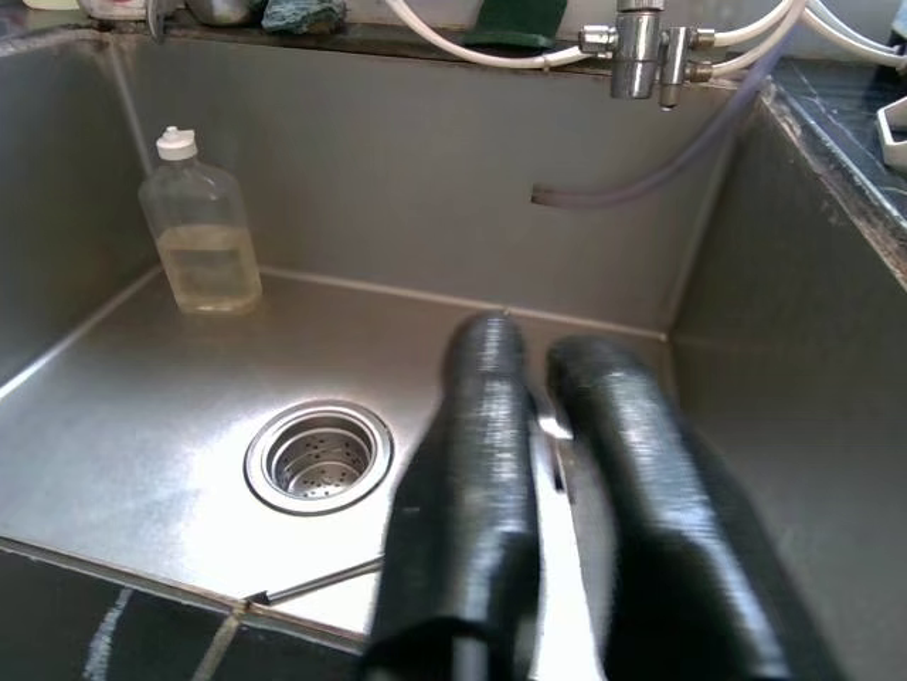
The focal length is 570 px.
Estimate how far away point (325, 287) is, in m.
0.579
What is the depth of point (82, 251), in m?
0.493
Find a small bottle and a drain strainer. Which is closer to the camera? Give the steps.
Small bottle: at (190, 199), depth: about 47.7 cm
Drain strainer: at (319, 454), depth: about 43.3 cm
Depths: 43.3 < 47.7
Closer to the camera: drain strainer
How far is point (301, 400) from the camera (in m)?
0.464
